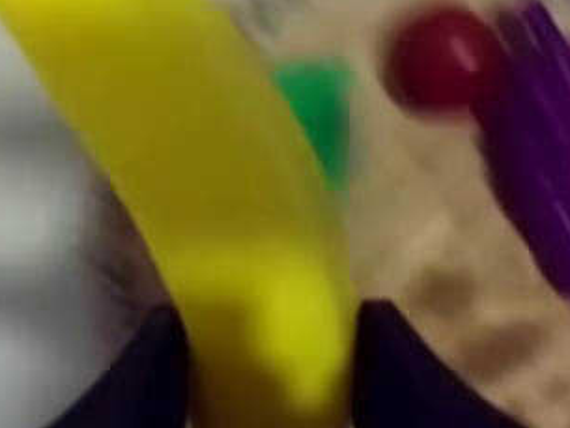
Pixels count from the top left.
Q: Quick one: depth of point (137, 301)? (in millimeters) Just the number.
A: 341
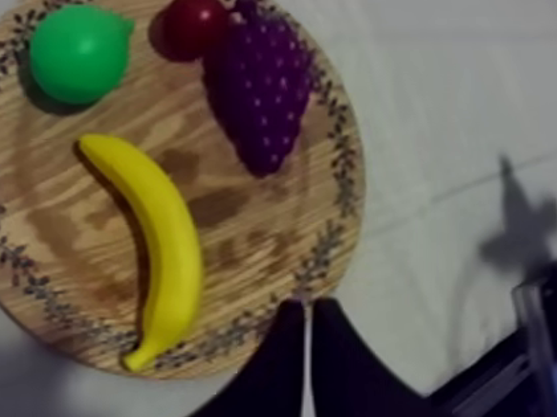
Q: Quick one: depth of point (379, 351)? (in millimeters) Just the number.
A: 419
